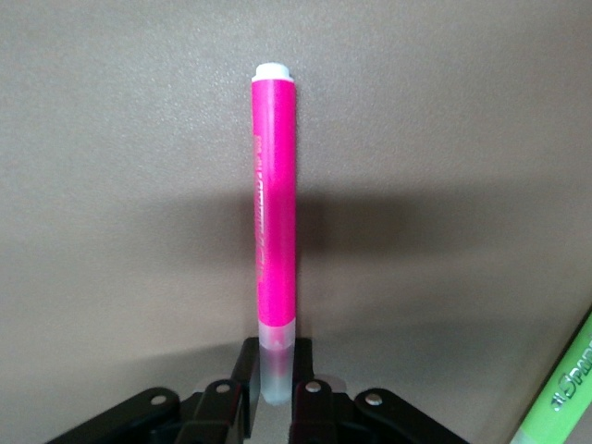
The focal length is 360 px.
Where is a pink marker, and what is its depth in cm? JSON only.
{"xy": [274, 92], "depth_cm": 11.5}
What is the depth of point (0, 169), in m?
0.137
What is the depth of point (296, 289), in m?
0.151
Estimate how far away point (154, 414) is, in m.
0.103
